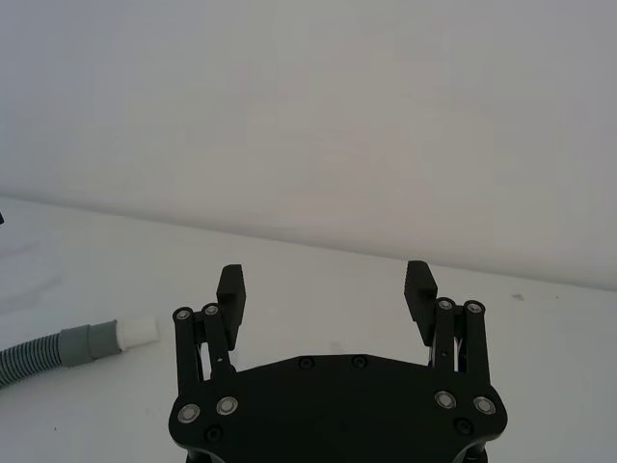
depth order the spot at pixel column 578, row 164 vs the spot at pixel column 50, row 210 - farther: the spot at pixel column 50, row 210
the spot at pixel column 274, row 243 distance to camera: 0.452m
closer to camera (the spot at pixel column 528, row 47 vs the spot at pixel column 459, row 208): the spot at pixel column 528, row 47
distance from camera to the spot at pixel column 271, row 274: 0.399m
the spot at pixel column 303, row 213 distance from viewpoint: 0.449m
